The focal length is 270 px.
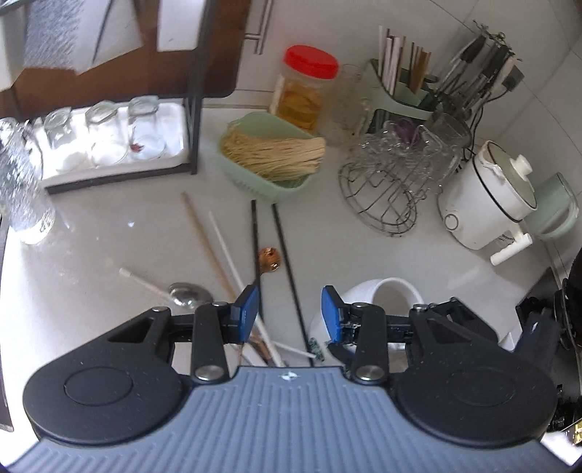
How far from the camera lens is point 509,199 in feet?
1.252

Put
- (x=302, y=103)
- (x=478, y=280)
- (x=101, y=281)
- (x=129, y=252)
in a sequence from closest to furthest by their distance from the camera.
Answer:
(x=101, y=281), (x=129, y=252), (x=302, y=103), (x=478, y=280)

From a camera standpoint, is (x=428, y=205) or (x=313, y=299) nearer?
(x=313, y=299)

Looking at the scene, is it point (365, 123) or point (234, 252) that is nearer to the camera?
point (234, 252)

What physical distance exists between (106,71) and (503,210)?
0.699 meters

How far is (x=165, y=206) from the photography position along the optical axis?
0.352 meters

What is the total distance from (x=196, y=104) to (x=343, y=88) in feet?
0.926

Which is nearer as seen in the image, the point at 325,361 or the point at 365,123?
the point at 325,361

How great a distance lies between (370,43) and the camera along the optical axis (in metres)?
0.431

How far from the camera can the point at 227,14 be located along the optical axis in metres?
0.283

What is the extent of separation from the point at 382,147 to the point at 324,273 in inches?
8.59

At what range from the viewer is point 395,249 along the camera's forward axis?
1.449ft

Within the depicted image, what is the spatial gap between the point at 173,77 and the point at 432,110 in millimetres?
515

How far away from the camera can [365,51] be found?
44.6cm

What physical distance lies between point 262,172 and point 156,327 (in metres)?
0.318

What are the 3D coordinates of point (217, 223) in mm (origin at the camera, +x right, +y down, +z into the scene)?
(-100, -8, 364)

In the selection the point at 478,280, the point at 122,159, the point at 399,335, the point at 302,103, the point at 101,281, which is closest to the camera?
the point at 399,335

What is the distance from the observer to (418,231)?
48.6cm

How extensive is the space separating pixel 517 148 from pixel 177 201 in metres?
1.229

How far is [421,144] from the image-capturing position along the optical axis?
0.417 metres

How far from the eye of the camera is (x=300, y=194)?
1.433 ft

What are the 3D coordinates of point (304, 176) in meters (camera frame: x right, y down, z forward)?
(0.020, -0.075, 0.381)

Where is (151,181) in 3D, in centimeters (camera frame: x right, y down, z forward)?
(-20.5, -7.1, 36.3)
